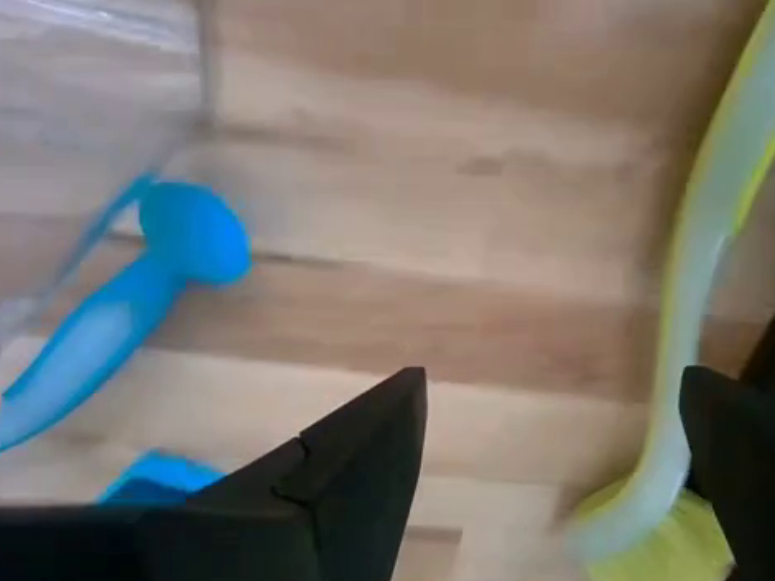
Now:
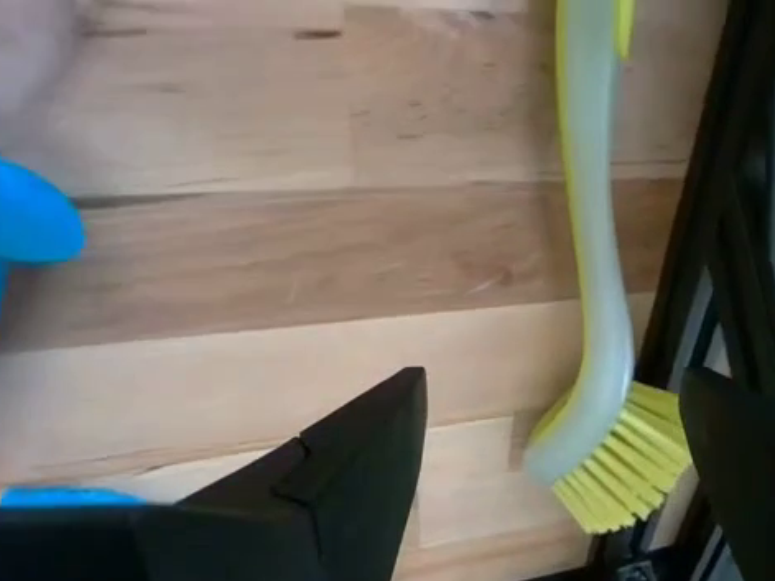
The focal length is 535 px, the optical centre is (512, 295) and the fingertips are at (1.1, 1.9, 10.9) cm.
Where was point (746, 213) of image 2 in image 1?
out of view
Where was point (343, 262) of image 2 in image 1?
[450, 336]
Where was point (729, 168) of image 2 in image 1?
out of view
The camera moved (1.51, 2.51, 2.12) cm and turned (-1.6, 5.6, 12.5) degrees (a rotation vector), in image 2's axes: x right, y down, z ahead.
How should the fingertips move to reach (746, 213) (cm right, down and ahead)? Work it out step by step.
Same point in image 1: out of view, so can't triangulate
Estimated depth: about 15.1 cm
Right of the camera = (x - centre x) * depth / focal length = (746 - 512) * 15.1 / 535 = 6.6 cm
Down from the camera = (y - centre y) * depth / focal length = (213 - 295) * 15.1 / 535 = -2.3 cm
Offset = (right, down, depth) - fingertips = (6.6, -2.3, 15.1) - (1.1, 1.9, 10.9) = (5.5, -4.2, 4.2) cm
Would closing now pinch that exact spot? no
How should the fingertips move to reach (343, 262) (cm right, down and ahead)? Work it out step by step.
Same point in image 1: (450, 336)
Lens distortion: small
With the camera's turn undone = (450, 336) rotated by (1.6, -5.6, -12.5) degrees = (406, 340)
Shift in y = 340 - 262 = 78 px
Pixels from centre = 340 - 295 = 45 px
Depth = (focal length * move down - pixels from centre * move ahead) / shift = (535 * 2.51 - 45 * 2.12) / 78 = (1342.85 - 95.4) / 78 = 1247.45 / 78 = 16.0 cm
Right of the camera = (x - centre x) * depth / focal length = (343 - 512) * 16.0 / 535 = -5.1 cm
Down from the camera = (y - centre y) * depth / focal length = (262 - 295) * 16.0 / 535 = -1.0 cm
Offset = (right, down, depth) - fingertips = (-5.1, -1.0, 16.0) - (1.1, 1.9, 10.9) = (-6.2, -2.9, 5.1) cm
Would closing now pinch that exact spot? no
